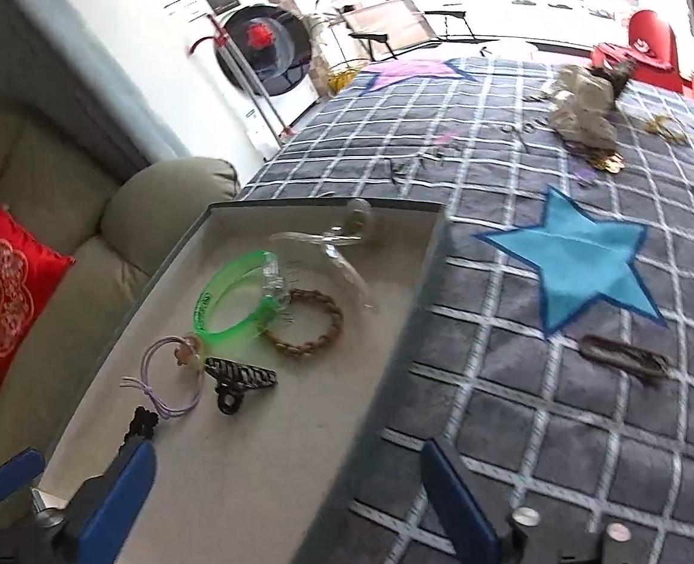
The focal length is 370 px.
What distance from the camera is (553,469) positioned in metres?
0.136

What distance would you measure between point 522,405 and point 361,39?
1619 millimetres

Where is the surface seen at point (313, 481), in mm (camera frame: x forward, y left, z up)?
(163, 14, -98)

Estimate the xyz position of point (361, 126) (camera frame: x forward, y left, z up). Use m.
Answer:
(0.397, -0.022, 0.178)

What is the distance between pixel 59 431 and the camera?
0.199m

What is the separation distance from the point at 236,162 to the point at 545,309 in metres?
1.199

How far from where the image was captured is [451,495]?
3.29 inches

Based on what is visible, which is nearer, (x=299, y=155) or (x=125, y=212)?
(x=299, y=155)

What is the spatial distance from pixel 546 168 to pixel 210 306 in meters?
0.292

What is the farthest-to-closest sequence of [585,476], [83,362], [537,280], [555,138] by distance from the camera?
[83,362], [555,138], [537,280], [585,476]

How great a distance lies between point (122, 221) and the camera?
0.637 meters

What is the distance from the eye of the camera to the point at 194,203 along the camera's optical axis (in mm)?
556

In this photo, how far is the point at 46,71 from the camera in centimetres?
60.4

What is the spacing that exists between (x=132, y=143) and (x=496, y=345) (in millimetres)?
976

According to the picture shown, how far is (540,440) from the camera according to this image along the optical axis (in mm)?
147

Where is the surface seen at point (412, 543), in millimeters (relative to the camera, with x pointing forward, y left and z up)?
(133, -34, -114)

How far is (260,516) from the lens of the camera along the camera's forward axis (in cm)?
15.6

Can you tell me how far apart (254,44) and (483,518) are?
1817 millimetres

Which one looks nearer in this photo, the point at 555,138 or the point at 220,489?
the point at 220,489

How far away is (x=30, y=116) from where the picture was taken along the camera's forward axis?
732 mm

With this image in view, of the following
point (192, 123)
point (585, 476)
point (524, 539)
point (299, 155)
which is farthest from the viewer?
point (192, 123)

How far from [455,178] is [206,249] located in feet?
0.721

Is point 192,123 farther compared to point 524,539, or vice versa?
point 192,123
